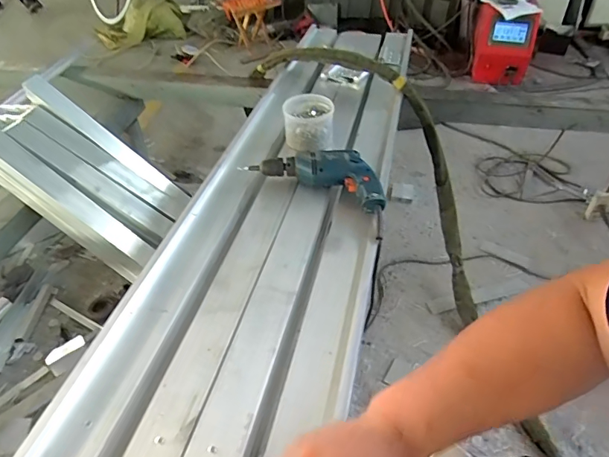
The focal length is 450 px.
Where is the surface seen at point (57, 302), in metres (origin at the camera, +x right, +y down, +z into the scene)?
(-0.787, 0.236, 1.420)

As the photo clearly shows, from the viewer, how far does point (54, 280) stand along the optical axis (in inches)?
58.33

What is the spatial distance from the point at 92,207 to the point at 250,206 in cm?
56.7

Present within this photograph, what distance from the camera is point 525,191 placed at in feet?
6.113

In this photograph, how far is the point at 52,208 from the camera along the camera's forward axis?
118.8cm

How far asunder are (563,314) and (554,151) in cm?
188.7

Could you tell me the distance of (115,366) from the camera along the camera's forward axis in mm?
636

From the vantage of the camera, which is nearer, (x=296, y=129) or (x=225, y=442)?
(x=225, y=442)

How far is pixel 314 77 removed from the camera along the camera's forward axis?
134.8 centimetres

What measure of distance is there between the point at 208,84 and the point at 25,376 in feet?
3.474

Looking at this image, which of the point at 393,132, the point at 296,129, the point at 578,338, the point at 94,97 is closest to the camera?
the point at 578,338

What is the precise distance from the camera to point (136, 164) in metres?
1.406

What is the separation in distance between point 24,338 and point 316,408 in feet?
3.668

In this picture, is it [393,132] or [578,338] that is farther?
[393,132]

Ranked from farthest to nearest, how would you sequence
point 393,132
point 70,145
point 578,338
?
point 393,132, point 70,145, point 578,338

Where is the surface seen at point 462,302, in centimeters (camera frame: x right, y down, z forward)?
(46.2, 21.6, 130.1)

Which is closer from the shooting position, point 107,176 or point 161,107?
point 107,176

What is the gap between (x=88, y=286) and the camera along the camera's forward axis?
1484 mm

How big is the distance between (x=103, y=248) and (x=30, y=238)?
63.3cm

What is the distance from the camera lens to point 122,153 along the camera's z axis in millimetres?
1400

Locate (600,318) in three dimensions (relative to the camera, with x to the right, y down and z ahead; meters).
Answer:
(0.235, 0.071, 0.353)

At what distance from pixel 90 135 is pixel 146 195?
9.86 inches

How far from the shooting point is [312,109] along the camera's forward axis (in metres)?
1.033
